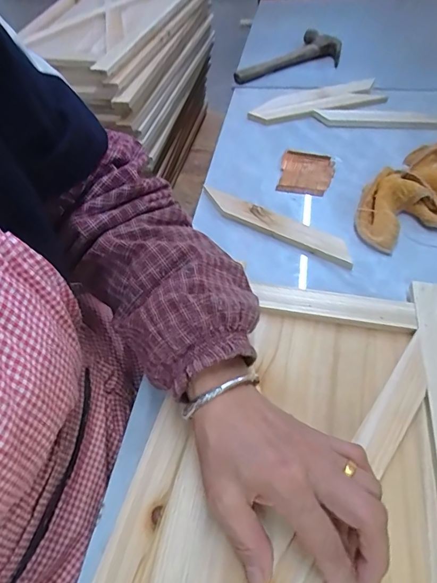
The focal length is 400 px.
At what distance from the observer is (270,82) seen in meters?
0.690

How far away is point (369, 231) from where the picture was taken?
0.428 m

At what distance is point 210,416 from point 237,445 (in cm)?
2.4

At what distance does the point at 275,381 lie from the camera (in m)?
0.330

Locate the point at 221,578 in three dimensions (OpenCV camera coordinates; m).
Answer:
(0.002, 0.179, 0.252)

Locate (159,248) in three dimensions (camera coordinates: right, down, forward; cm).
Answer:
(-4.1, -3.0, 27.9)

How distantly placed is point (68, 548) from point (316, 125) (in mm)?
566

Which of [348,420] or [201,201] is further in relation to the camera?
[201,201]

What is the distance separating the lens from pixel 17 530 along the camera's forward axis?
25.0 cm

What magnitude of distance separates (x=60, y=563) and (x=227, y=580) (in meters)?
0.121

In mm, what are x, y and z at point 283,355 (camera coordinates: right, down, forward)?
(56, 55, 348)

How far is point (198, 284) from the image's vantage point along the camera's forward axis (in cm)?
27.0

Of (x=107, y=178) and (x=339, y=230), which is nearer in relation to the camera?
(x=107, y=178)

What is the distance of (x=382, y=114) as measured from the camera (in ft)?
1.850

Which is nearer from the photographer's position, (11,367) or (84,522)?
(11,367)

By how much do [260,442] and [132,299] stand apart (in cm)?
12.9

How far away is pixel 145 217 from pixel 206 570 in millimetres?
237

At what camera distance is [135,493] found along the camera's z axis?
0.283 meters

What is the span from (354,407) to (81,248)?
0.776 ft

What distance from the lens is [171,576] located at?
254mm

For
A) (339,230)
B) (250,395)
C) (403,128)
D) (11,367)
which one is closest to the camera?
(11,367)

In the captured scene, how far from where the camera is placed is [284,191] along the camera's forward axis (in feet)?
1.633

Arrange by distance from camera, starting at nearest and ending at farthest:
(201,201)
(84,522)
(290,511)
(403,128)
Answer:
(290,511)
(84,522)
(201,201)
(403,128)
